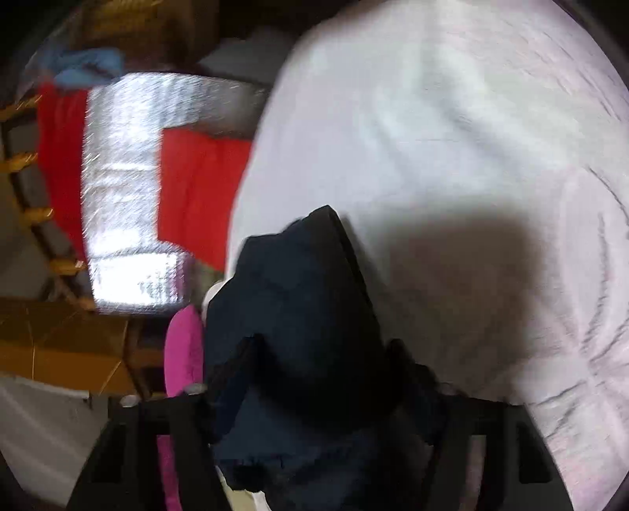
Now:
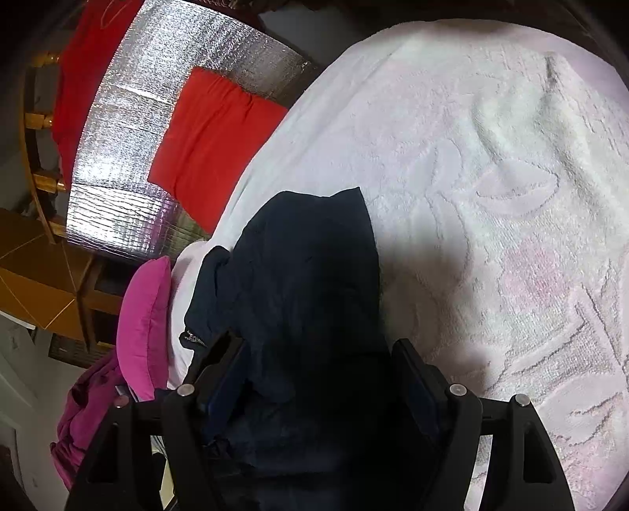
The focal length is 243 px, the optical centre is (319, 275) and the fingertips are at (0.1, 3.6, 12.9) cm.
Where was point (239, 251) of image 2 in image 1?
[240, 285]
